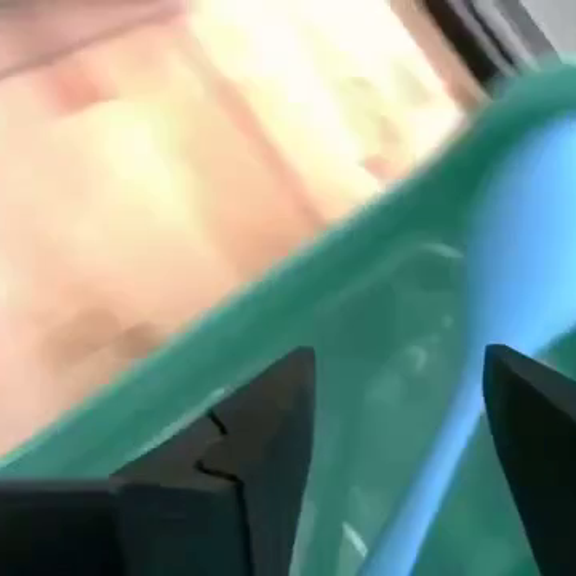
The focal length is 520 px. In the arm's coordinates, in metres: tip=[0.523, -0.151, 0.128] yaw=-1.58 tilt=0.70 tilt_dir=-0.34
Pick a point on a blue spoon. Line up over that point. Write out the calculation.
Blue spoon: at (533, 240)
Where the gripper would land: (308, 411)
Error right in the image ≈ 0.051 m
Error up in the image ≈ 0.045 m
Image right, in the arm's axes = (cos(yaw), sin(yaw)) = (cos(-1.58), sin(-1.58)) = (-0.009, -1.000)
Image up, in the arm's axes = (-sin(yaw), cos(yaw)) = (1.000, -0.009)
Move = error right · image right + error up · image up = 0.051 · (-0.009, -1.000) + 0.045 · (1.000, -0.009) = (0.045, -0.051) m
Target = tip + move = (0.523, -0.151) + (0.045, -0.051) = (0.568, -0.202) m
Length of the move = √(0.045² + (-0.051)²) = 0.068 m
Lined up already (within 0.02 m)? 0.068 ≥ 0.02, so no
